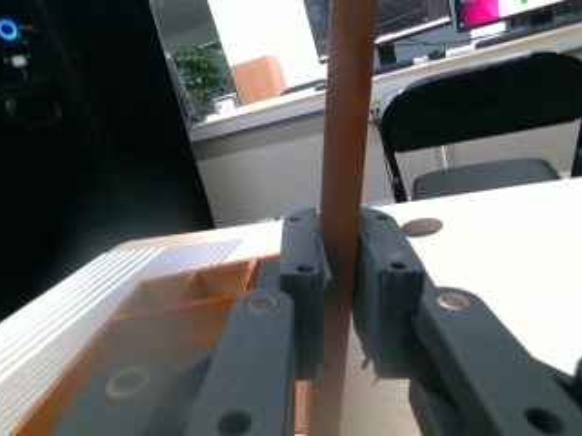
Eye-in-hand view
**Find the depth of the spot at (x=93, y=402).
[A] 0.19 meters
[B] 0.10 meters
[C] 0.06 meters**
C

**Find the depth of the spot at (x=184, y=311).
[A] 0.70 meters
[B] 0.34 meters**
B

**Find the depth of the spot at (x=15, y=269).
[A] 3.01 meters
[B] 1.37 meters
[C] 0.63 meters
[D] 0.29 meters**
B

